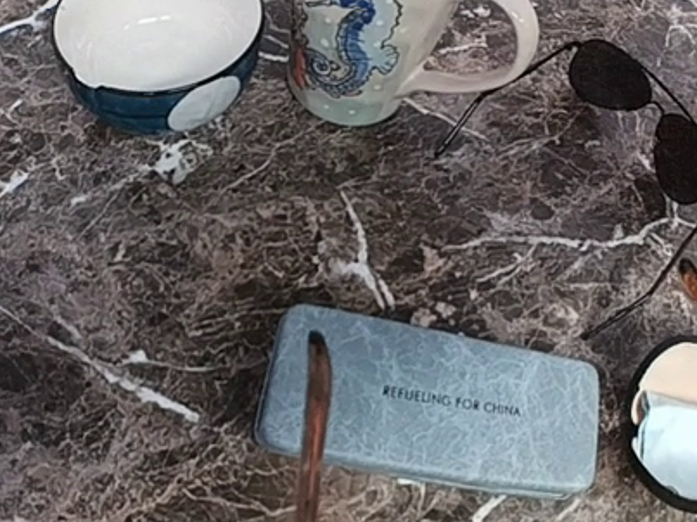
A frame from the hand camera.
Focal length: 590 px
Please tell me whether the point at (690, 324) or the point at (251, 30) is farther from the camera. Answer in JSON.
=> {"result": "point at (690, 324)"}
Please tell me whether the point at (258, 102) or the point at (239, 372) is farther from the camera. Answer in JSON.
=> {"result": "point at (258, 102)"}
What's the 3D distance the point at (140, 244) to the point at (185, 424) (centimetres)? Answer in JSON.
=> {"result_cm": 9.5}
